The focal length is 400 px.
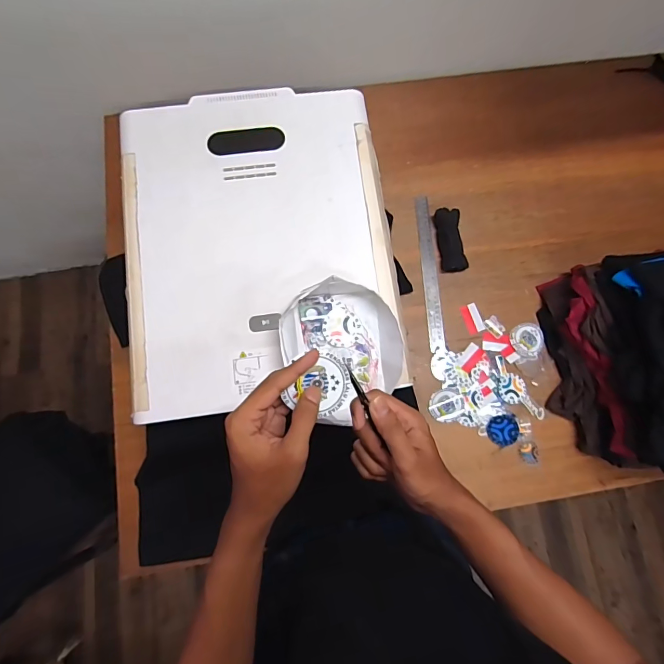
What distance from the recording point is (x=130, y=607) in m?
1.326

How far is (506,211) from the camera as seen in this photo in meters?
0.829

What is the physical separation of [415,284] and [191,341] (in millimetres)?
431

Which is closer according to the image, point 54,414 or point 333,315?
point 333,315

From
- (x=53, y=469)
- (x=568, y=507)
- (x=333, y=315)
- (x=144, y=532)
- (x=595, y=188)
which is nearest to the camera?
(x=333, y=315)

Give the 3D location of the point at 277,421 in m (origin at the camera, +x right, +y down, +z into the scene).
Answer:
(-0.053, 0.087, 0.388)

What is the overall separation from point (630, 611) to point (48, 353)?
2324 millimetres

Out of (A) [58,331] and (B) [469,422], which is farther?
(A) [58,331]

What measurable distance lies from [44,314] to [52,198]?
469 mm

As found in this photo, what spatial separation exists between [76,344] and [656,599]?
2.337m

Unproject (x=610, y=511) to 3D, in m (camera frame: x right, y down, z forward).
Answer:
(1.016, 0.655, 1.462)

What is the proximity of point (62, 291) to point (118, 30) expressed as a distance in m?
0.980

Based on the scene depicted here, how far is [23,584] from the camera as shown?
0.974 metres

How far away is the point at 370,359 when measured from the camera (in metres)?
0.579

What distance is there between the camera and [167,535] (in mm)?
638

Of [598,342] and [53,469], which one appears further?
[53,469]

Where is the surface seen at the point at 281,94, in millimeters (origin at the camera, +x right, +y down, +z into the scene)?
(-85, -397, 669)

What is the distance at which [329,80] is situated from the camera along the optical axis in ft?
3.787

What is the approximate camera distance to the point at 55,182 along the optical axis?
1609 mm

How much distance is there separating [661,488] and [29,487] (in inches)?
79.98

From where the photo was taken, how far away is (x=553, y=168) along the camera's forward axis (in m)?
0.839

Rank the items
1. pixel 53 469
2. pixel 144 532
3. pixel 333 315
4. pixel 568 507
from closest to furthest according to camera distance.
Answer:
pixel 333 315, pixel 144 532, pixel 53 469, pixel 568 507

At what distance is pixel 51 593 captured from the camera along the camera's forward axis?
1.299 metres
